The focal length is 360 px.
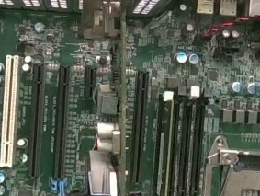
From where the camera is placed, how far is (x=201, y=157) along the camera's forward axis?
0.980ft

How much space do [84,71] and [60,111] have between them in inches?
1.46

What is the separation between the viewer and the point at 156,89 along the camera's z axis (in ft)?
0.96

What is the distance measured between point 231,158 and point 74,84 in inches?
5.40

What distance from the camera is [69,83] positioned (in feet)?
0.91

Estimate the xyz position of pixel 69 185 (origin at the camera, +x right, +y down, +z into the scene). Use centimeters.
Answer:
(-4.9, 7.0, 28.5)

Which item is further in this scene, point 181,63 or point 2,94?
point 181,63

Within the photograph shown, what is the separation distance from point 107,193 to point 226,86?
190mm

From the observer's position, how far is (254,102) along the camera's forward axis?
0.30m

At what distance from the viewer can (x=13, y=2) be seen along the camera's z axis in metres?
0.26

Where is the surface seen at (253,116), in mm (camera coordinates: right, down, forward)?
(97, 14, 299)

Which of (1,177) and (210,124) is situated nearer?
(1,177)

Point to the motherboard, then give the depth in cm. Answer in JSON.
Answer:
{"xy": [233, 84], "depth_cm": 29.5}

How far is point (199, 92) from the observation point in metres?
0.28

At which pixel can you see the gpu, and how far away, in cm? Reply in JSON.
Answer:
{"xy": [105, 181], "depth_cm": 14.1}

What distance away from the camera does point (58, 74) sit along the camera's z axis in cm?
28.2

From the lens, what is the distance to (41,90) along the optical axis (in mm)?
275

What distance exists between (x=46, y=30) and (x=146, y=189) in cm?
15.0

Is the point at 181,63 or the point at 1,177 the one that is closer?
the point at 1,177
